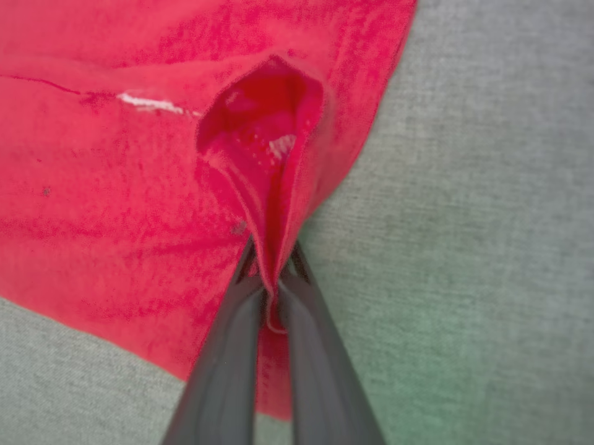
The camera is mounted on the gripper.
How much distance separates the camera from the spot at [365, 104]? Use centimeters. 9.3
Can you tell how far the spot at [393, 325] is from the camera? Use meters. 0.094
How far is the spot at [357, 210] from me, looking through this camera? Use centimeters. 9.3
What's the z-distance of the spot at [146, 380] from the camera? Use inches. 4.1
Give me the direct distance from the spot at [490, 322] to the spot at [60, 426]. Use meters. 0.162
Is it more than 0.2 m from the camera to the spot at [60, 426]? No.
